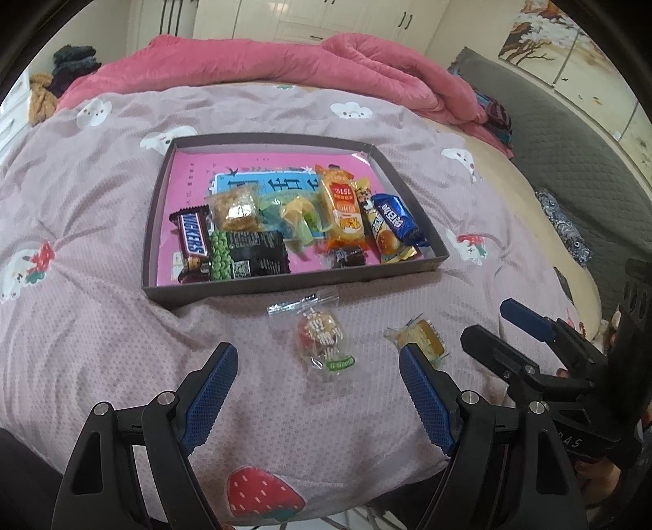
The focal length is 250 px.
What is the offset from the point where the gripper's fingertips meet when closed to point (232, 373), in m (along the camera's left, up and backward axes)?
(0.041, -0.010, 0.023)

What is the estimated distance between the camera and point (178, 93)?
1.122 ft

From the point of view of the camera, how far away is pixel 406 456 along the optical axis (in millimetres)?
162

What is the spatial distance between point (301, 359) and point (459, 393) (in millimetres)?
134

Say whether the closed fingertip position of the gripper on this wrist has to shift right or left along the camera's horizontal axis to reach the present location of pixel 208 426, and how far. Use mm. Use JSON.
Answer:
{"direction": "left", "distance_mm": 41}

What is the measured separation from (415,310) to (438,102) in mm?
1033

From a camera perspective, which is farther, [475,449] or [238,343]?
[238,343]

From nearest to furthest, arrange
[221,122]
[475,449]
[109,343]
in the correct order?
[475,449], [109,343], [221,122]

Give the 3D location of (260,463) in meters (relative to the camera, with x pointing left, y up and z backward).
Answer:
(0.042, -0.128, -0.137)

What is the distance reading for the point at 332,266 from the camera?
8.71 inches

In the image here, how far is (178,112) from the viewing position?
305 millimetres

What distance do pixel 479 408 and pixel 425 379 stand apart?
26mm

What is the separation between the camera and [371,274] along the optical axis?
235mm

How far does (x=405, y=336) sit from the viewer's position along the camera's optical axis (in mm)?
209

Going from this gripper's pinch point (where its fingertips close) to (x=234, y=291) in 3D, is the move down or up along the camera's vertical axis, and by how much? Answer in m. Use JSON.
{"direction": "up", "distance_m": 0.025}

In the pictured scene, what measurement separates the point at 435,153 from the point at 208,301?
1.714 ft

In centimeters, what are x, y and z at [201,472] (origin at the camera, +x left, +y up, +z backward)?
(8.4, -13.6, -12.2)

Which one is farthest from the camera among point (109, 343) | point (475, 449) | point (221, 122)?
point (221, 122)

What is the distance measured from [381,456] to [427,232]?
0.25 meters

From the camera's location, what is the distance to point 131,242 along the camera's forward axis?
0.626 ft

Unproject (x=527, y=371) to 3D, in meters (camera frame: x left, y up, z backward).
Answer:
(-0.106, -0.047, -0.090)

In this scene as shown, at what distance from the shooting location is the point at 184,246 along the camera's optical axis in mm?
189

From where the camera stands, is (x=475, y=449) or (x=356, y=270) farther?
(x=356, y=270)

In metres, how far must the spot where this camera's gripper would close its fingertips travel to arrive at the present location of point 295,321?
0.08

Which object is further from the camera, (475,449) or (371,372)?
(371,372)

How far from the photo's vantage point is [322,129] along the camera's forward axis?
376 millimetres

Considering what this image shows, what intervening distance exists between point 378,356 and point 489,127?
61.67 inches
